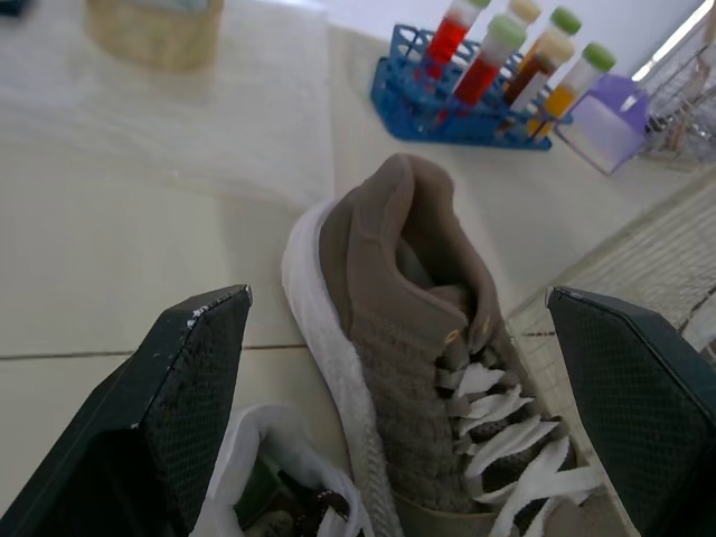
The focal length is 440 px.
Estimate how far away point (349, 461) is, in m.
0.222
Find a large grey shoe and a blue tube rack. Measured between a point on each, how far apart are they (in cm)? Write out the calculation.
Large grey shoe: at (459, 455), depth ≈ 18.2 cm
Blue tube rack: at (416, 105), depth ≈ 44.5 cm
Offset across the image ≈ 23.9 cm
Depth offset = 44.5 − 18.2 = 26.3 cm
Distance = √(offset across the image² + depth offset²) = √(23.9² + 26.3²) = 35.5 cm
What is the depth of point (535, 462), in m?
0.184
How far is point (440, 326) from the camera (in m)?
0.196
